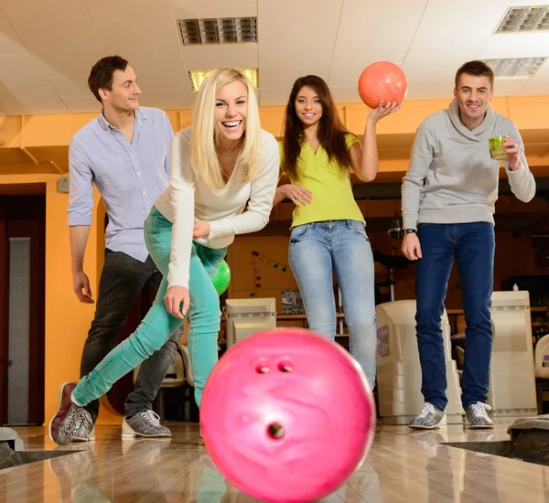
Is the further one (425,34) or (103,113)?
(425,34)

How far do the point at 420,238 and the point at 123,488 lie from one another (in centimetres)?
235

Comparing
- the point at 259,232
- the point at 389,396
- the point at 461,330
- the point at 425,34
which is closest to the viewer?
the point at 389,396

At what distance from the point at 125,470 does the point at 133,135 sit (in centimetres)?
200

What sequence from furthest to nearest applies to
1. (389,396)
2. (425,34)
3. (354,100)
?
(354,100) → (425,34) → (389,396)

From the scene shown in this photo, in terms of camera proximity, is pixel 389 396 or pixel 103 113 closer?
pixel 103 113

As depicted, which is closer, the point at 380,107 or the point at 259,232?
the point at 380,107

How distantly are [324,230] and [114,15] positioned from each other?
138 inches

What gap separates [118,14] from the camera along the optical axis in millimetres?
5742

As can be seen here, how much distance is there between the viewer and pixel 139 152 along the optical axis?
3.51m

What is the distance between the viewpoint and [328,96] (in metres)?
3.26

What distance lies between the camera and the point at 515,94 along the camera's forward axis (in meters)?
7.74

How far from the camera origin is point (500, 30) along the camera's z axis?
20.7 feet

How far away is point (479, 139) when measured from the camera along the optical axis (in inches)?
142

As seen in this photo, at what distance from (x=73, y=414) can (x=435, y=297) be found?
1.72m

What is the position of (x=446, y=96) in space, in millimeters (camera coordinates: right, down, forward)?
(1778, -1607, 7660)

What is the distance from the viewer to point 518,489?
1427mm

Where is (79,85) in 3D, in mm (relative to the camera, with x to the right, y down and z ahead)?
(-1864, -1585, 7055)

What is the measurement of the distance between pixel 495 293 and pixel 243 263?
27.1 feet

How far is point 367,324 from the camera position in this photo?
3.03 m

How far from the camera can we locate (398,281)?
13.6m

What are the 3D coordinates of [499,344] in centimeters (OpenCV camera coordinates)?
(163, 68, 538)

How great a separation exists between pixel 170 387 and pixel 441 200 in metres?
4.11
